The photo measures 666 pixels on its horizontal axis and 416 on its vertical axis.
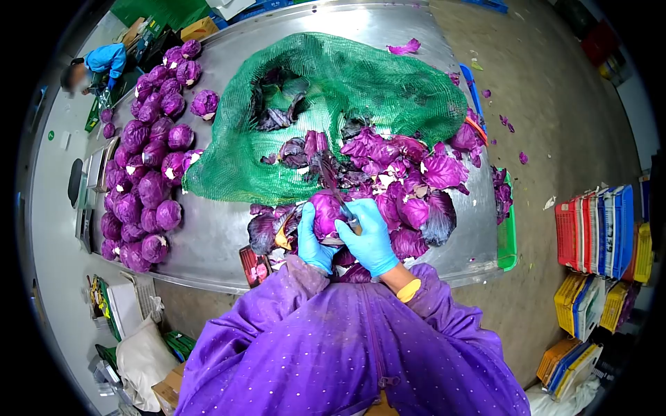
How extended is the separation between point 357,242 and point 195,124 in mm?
753

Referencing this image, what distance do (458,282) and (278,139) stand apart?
63.3 cm

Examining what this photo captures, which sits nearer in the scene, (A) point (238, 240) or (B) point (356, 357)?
(B) point (356, 357)

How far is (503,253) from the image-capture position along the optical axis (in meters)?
1.090

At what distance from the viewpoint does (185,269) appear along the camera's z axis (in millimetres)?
573

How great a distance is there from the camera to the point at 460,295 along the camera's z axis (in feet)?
4.135

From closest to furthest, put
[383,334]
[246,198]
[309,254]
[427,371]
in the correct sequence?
[427,371] < [383,334] < [309,254] < [246,198]

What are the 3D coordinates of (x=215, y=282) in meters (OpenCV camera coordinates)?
(-0.396, 0.243, 0.550)

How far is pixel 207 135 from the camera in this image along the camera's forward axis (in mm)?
598

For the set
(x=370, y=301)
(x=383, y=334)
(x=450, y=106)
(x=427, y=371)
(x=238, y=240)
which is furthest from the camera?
(x=238, y=240)

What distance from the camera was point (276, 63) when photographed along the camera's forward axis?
51.0 centimetres

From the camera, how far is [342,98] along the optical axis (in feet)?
1.739

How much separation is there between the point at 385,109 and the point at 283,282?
495mm

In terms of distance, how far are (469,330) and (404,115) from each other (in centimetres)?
50.2

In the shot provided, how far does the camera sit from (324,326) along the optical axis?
9.67 inches

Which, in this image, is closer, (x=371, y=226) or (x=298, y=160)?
(x=371, y=226)

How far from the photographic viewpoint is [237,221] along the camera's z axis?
56.7cm

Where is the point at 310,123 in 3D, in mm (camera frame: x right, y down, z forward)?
(-87, -226, 566)

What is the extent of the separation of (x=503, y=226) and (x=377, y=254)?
3.986 feet

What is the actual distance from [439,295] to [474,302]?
1.356 meters

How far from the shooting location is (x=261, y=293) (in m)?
0.347

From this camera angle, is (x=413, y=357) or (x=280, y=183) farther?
(x=280, y=183)

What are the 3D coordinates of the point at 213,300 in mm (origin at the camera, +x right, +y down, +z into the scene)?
(-1017, 768, 1347)
